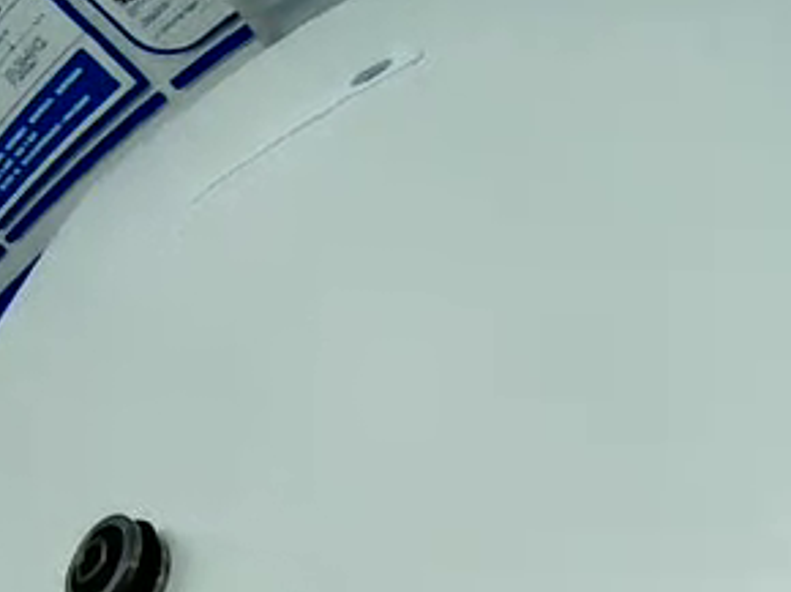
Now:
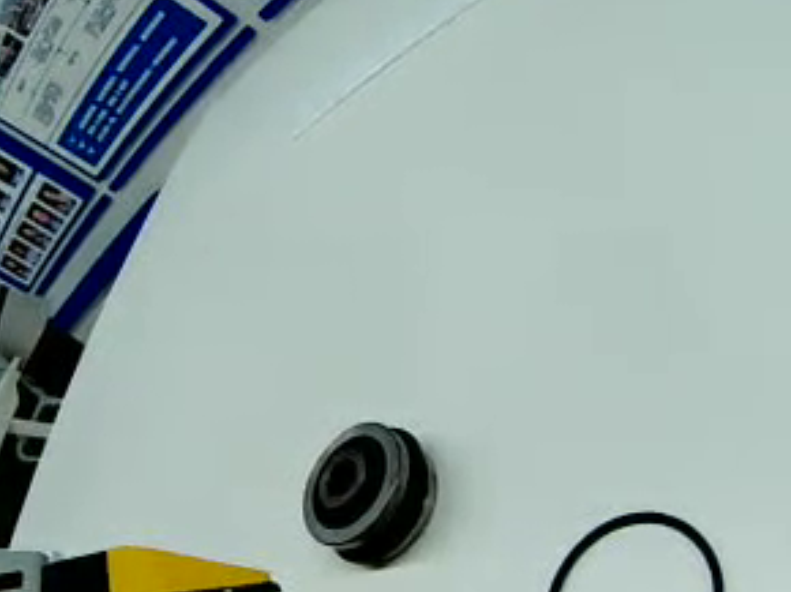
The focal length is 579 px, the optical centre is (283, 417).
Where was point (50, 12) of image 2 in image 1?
out of view
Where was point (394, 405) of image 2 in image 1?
[154, 497]
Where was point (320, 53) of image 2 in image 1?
[198, 140]
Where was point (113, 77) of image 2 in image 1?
[24, 128]
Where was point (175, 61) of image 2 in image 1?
[85, 119]
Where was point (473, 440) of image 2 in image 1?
[200, 535]
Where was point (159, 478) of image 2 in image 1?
out of view
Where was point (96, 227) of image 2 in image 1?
out of view
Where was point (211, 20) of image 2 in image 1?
[125, 82]
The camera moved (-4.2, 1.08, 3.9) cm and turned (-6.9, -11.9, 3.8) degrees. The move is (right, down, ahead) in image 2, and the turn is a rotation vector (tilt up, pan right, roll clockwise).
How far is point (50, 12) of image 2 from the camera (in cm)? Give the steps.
Match in image 1: out of view, so can't triangulate
Depth by eye ≈ 181.1 cm
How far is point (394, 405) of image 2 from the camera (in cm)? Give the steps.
Match in image 1: (154, 497)
Lens distortion: small
Without the rotation = (154, 497) rotated by (6.9, 11.9, -3.8) degrees = (280, 430)
Shift in x = 280 - 394 = -114 px
Pixels from centre = 280 - 283 = -3 px
Depth = (focal length * move right - pixels from centre * move ahead) / shift = (579 * (-4.2) - (-3) * 3.9) / (-114) = (-2431.8 - (-11.7)) / (-114) = -2420.1 / (-114) = 21.2 cm
